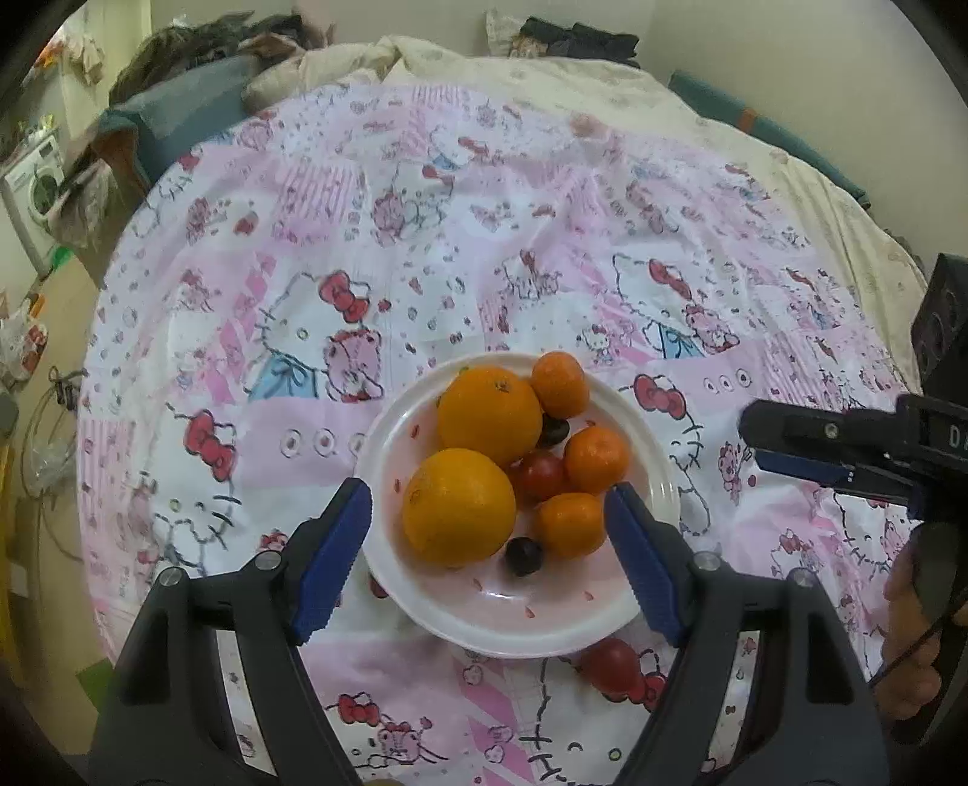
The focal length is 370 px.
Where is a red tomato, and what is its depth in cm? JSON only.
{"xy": [539, 476], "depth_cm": 21.6}
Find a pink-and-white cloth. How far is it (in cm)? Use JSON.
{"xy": [357, 238], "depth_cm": 33.2}
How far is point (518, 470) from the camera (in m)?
0.222
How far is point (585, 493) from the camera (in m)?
0.219
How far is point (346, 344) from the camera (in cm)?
25.8
